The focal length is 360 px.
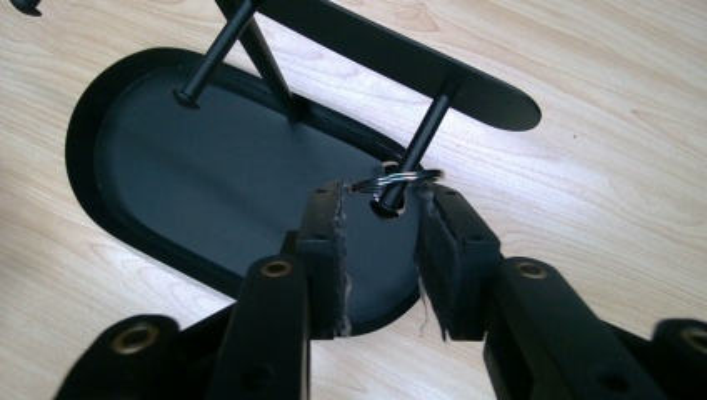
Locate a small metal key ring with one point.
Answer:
[397, 177]

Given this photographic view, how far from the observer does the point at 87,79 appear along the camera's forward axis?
1.010 feet

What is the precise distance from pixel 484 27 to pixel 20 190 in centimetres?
41.2

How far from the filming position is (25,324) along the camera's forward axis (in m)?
0.291

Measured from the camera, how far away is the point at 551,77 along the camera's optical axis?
11.75 inches

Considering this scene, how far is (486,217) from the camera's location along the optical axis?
0.947ft

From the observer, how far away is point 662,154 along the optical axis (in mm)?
290

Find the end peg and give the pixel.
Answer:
(414, 149)

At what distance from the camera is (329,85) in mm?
303

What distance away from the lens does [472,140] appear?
0.295 metres

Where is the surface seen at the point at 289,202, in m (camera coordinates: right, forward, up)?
(-0.051, 0.292, -0.002)

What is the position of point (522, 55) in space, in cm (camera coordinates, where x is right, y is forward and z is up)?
(14.2, 30.1, 12.0)

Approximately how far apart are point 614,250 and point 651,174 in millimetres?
70

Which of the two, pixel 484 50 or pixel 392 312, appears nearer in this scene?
pixel 392 312

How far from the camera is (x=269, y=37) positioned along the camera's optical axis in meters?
0.309

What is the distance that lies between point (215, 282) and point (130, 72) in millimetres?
182

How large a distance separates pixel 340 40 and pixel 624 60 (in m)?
0.297
